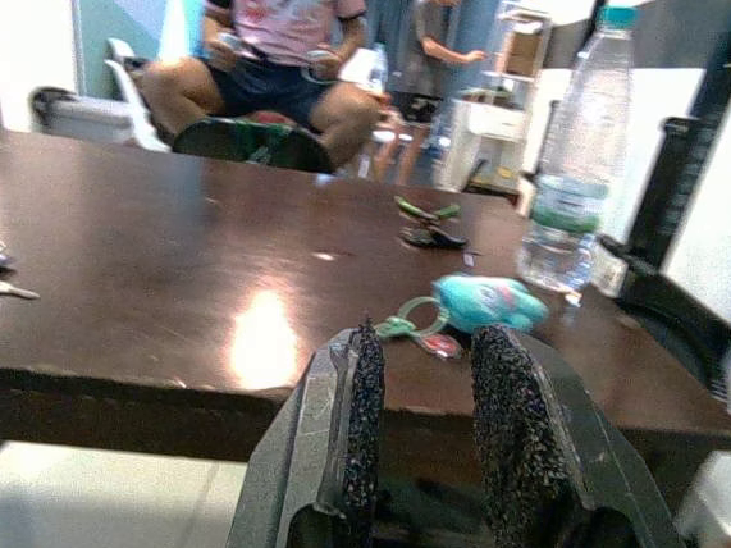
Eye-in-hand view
Quick check: how far is the surface at [670, 384] from the surface at [37, 355]? No need to be exact.
0.46 m.

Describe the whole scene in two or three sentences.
A gripper with dark, textured pads is at the edge of a dark brown table holding a clear plastic bottle, a small light-blue plush-like item with a ring attached, and a few other small objects. Behind the table, a person in a pink top and dark shorts is seated, and another person stands near a white shelf.

The surface at [51, 351] and the table at [161, 287]: distance? No need to be exact.
0.12 m.

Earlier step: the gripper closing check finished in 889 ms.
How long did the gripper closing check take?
889 ms

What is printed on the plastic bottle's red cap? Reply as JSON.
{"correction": "The bottle's cap is not red; it is teal.", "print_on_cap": null}

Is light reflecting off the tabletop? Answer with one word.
Yes

